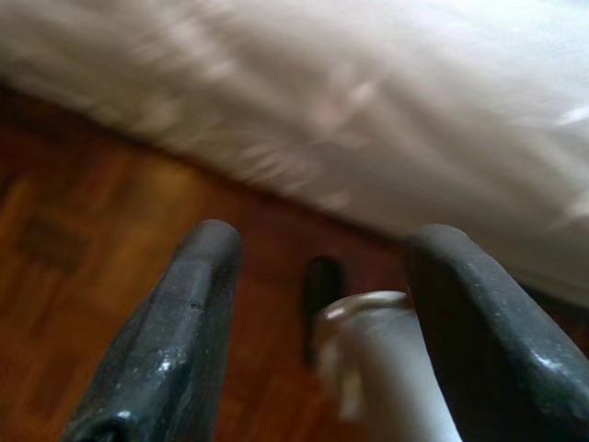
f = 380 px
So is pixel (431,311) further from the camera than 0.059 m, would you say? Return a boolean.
True
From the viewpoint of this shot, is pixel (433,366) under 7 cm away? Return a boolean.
False
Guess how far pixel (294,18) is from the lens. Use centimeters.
Roughly 25.0 cm.
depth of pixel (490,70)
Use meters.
Roughly 0.238 m.
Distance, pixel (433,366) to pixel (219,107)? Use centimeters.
Roughly 27.0 cm.
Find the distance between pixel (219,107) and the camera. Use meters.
Roughly 0.305 m.
